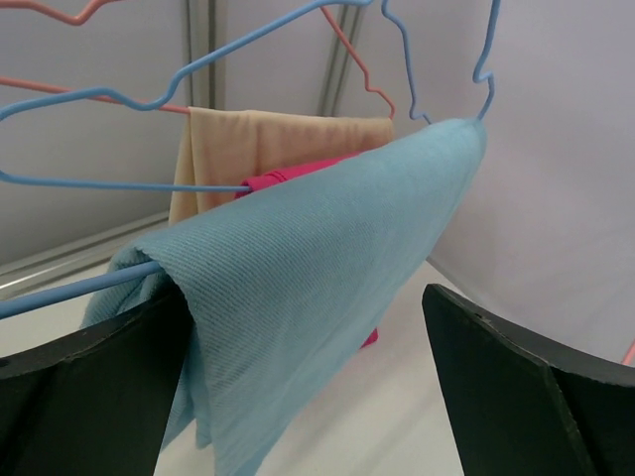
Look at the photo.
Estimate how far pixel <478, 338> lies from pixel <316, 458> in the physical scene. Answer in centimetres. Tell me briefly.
I'd say 39.4 cm.
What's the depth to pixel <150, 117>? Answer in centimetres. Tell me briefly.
Close to 52.9 cm.
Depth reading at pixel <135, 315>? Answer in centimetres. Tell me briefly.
Close to 10.8 cm.
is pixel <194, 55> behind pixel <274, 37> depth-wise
no
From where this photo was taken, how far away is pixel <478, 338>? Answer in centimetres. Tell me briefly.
About 10.2 cm from the camera.
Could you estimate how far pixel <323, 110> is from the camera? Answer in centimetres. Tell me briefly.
75.0 cm or so.
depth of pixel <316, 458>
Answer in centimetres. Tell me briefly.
It's about 42.9 cm away.
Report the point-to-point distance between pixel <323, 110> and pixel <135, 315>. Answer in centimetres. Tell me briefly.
I get 70.1 cm.
